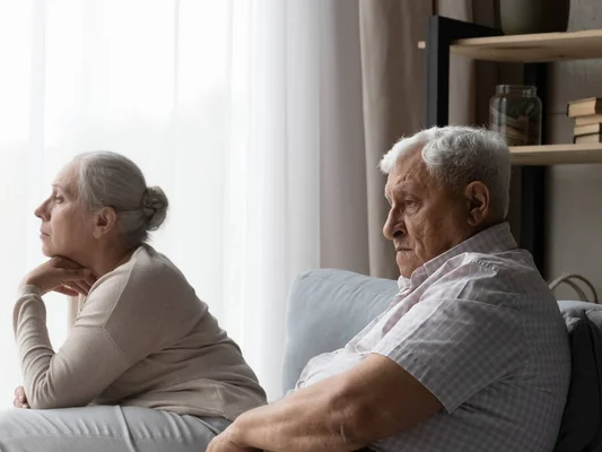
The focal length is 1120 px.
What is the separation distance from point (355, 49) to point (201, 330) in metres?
1.44

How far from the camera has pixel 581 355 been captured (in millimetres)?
1818

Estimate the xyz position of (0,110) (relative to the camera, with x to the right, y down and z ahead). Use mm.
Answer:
(-717, -276, 2670)

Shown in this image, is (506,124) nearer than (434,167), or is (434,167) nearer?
(434,167)

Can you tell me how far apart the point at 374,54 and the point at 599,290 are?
0.96 metres

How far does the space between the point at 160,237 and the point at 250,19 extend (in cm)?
68

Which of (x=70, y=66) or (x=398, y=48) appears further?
(x=398, y=48)

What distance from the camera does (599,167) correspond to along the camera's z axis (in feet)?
10.9

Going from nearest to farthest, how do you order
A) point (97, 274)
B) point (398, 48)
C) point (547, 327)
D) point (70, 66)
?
point (547, 327) < point (97, 274) < point (70, 66) < point (398, 48)

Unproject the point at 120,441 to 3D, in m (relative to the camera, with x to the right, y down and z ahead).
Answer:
(-0.32, 0.38, 1.99)

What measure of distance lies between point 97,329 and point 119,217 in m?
0.27

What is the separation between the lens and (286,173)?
10.7 feet

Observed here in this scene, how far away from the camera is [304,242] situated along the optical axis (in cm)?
334

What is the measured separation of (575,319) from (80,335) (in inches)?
35.5

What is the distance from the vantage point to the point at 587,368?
5.92 ft

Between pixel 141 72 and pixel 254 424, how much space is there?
1.38 m

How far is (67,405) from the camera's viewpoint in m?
2.10

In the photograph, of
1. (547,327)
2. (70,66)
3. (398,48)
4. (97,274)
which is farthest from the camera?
(398,48)

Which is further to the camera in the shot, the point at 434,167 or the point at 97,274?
the point at 97,274

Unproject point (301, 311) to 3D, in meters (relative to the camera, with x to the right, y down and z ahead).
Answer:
(0.00, 0.19, 2.51)

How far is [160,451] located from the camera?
6.60 feet

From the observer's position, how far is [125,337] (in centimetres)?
210

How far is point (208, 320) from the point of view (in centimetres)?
228
